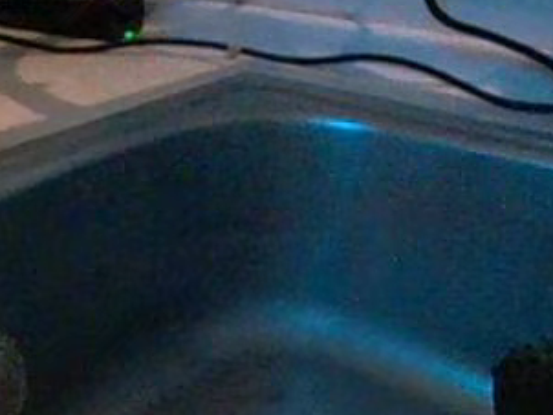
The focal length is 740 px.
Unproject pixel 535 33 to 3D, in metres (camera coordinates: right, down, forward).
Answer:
(0.164, -0.109, 0.500)

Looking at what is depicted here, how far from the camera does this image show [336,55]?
0.57 meters

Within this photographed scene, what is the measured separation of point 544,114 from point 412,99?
83mm

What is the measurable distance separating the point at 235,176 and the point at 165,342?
0.12 metres

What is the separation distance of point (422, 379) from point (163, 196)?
20.3 centimetres

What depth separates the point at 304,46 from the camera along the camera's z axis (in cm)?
58.1

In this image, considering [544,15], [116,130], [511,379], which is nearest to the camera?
[511,379]

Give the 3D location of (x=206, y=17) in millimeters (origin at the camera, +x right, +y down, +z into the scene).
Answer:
(-59, -156, 625)

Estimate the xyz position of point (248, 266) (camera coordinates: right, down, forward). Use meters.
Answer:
(-0.019, 0.040, 0.495)

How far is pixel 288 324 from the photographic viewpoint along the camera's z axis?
1.645ft

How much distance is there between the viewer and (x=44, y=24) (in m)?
0.64

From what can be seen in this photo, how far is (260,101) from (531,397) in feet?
1.36

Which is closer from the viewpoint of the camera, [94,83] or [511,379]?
[511,379]

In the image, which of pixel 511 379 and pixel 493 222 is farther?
pixel 493 222

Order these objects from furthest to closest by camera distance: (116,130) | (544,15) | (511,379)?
1. (544,15)
2. (116,130)
3. (511,379)

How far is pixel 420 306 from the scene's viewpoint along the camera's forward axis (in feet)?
1.57

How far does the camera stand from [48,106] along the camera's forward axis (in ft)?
1.52

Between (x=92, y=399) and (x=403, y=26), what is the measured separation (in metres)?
0.34

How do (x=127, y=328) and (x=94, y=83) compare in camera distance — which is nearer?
(x=127, y=328)

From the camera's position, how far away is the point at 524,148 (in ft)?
1.46

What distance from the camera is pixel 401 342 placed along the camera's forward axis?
487 millimetres

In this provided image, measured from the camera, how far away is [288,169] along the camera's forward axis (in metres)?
0.48

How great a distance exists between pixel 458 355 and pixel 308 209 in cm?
13.4
